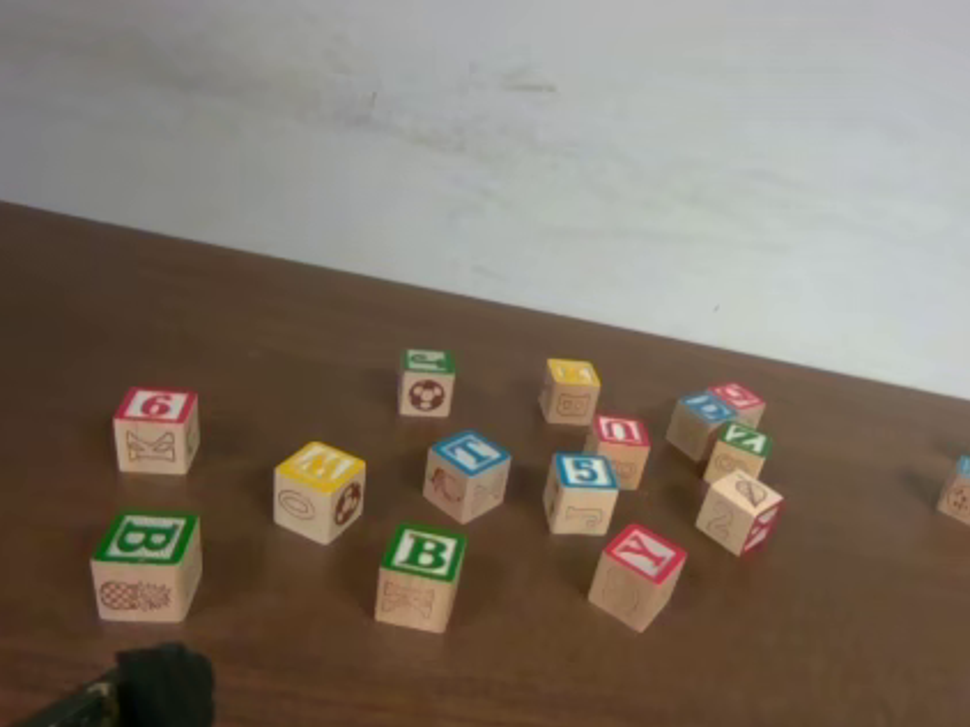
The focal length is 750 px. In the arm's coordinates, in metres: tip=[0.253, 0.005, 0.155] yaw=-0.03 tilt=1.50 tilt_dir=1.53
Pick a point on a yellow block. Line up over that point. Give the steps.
Yellow block: pixel (320, 468)
Where the gripper would land: below the picture
Error right in the picture ≈ -0.091 m
Error up in the picture ≈ 0.217 m
Picture right, in the arm's axes = (cos(yaw), sin(yaw)) = (cos(-0.03), sin(-0.03)) = (1.000, -0.030)
Picture up, in the arm's axes = (-sin(yaw), cos(yaw)) = (0.030, 1.000)
Move = error right × picture right + error up × picture up = -0.091 × (1.000, -0.030) + 0.217 × (0.030, 1.000) = (-0.084, 0.220) m
Goal = tip + move = (0.253, 0.005) + (-0.084, 0.220) = (0.169, 0.225) m
Distance to move = √((-0.084)² + 0.220²) = 0.235 m
Already lined up (within 0.02 m)? 0.235 ≥ 0.02, so no
